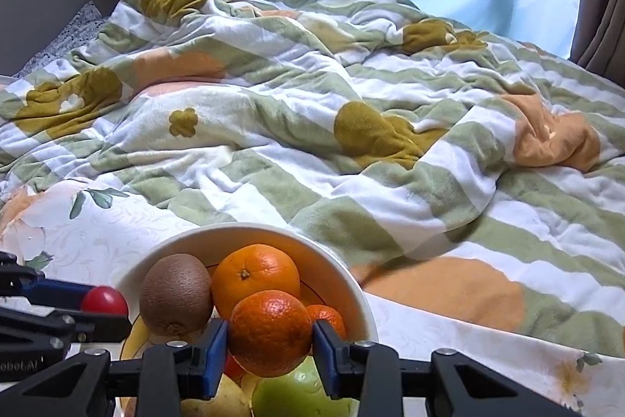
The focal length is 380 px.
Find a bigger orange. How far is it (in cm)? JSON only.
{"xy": [255, 268], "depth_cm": 22.9}
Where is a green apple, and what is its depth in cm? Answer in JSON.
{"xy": [288, 403], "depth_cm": 17.5}
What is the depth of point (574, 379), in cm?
18.2
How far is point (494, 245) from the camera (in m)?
0.450
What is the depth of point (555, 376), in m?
0.191
